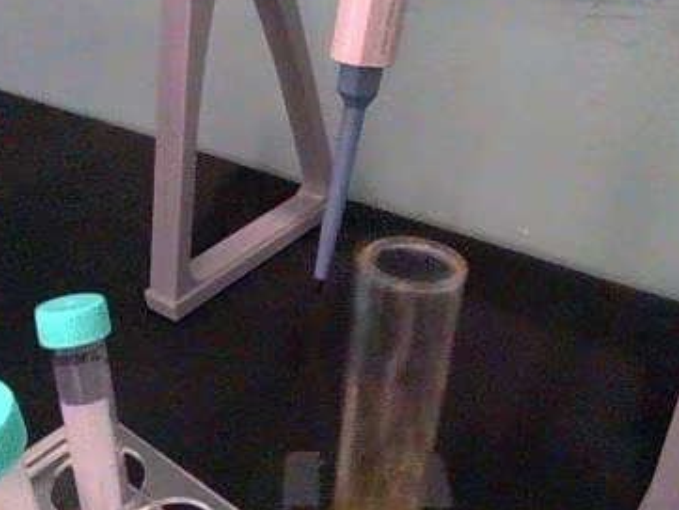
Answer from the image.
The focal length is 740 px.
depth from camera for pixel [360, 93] 29.6 centimetres
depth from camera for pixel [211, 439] 34.3 centimetres
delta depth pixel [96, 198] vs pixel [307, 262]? 7.6 centimetres
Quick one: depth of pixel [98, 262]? 47.4 centimetres
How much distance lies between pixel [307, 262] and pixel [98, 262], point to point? 13.4 centimetres
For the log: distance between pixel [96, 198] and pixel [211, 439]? 26.9 centimetres
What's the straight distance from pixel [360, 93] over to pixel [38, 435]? 21.9 centimetres
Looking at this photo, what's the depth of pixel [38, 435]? 34.8 centimetres
